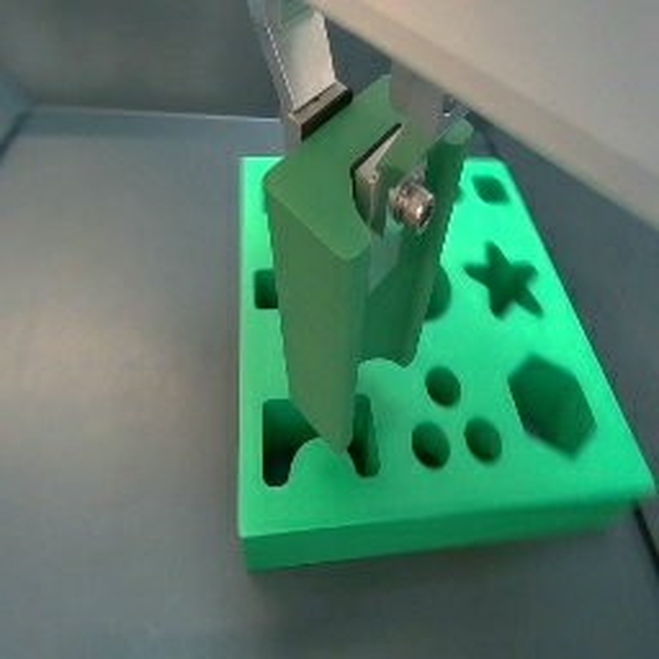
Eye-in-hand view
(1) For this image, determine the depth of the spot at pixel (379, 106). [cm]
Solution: About 13.0 centimeters
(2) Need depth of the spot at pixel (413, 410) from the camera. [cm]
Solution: About 22.9 centimeters
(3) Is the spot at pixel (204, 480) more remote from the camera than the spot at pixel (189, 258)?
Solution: No
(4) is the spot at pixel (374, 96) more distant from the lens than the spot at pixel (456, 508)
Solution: No
